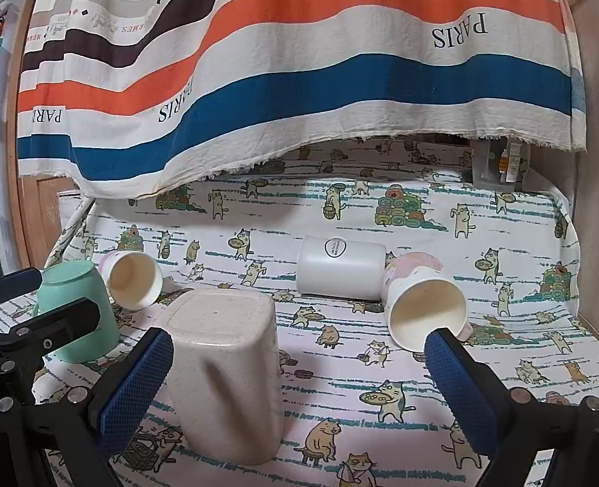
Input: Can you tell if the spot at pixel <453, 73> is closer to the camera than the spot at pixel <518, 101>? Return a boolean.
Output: False
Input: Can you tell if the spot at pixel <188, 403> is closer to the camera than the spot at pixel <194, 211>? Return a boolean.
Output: True
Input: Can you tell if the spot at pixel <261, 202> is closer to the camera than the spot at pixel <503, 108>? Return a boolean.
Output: False
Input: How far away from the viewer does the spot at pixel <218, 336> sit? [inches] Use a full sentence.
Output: The depth of the spot at pixel <218, 336> is 5.6 inches.
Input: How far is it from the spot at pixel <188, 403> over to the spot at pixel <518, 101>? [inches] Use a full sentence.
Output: The vector from the spot at pixel <188, 403> to the spot at pixel <518, 101> has a length of 18.6 inches.
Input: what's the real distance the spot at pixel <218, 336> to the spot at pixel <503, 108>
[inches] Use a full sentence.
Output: The distance from the spot at pixel <218, 336> to the spot at pixel <503, 108> is 16.2 inches.
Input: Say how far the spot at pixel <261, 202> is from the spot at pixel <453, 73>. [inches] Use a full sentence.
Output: The direct distance between the spot at pixel <261, 202> and the spot at pixel <453, 73> works out to 14.6 inches.
